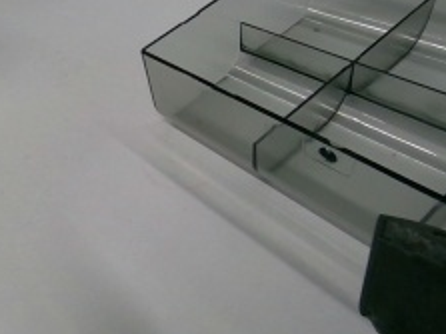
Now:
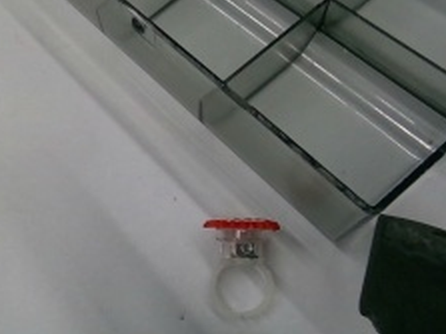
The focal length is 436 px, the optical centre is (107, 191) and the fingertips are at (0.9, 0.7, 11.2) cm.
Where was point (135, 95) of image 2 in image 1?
[298, 231]
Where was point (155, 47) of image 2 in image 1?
[349, 176]
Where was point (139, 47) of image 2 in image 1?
[323, 178]
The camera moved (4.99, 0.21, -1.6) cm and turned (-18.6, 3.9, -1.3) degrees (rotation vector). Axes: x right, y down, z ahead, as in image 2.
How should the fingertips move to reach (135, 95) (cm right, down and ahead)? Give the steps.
Same point in image 1: (298, 231)
Lens distortion: small
Corrected for the turn = (298, 231) rotated by (18.6, -3.9, 1.3) degrees = (268, 92)
Shift in x = 268 - 135 = 133 px
Pixels from centre = 268 - 107 = 161 px
Depth = (focal length * move right - pixels from centre * move ahead) / shift = (436 * 4.99 - 161 * (-1.6)) / 133 = (2175.64 - (-257.6)) / 133 = 2433.24 / 133 = 18.3 cm
Right of the camera = (x - centre x) * depth / focal length = (135 - 107) * 18.3 / 436 = 1.2 cm
Down from the camera = (y - centre y) * depth / focal length = (95 - 191) * 18.3 / 436 = -4.0 cm
Offset = (right, down, depth) - fingertips = (1.2, -4.0, 18.3) - (0.9, 0.7, 11.2) = (0.3, -4.7, 7.1) cm
If I closed now, would that point be between the fingertips? no
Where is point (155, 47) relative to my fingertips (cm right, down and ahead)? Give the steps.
Same point in image 1: (349, 176)
Lens distortion: small
Corrected for the turn = (349, 176) rotated by (18.6, -3.9, 1.3) degrees = (327, 36)
Shift in x = 327 - 155 = 172 px
Pixels from centre = 327 - 107 = 220 px
Depth = (focal length * move right - pixels from centre * move ahead) / shift = (436 * 4.99 - 220 * (-1.6)) / 172 = (2175.64 - (-352)) / 172 = 2527.64 / 172 = 14.7 cm
Right of the camera = (x - centre x) * depth / focal length = (155 - 107) * 14.7 / 436 = 1.6 cm
Down from the camera = (y - centre y) * depth / focal length = (47 - 191) * 14.7 / 436 = -4.9 cm
Offset = (right, down, depth) - fingertips = (1.6, -4.9, 14.7) - (0.9, 0.7, 11.2) = (0.7, -5.6, 3.5) cm
If I closed now, would that point be between the fingertips? no
